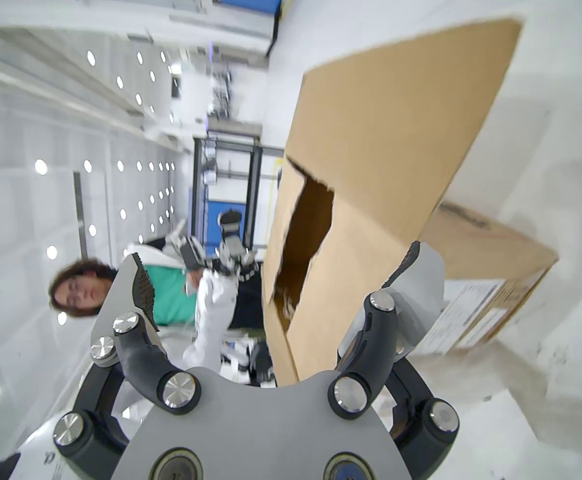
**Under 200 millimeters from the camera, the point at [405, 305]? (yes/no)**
yes

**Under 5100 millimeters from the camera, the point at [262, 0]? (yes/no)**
yes

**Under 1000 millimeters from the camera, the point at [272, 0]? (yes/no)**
no

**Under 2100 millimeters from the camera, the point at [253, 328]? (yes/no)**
yes

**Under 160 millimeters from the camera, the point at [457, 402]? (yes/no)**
no

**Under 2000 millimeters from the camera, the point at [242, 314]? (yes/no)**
yes

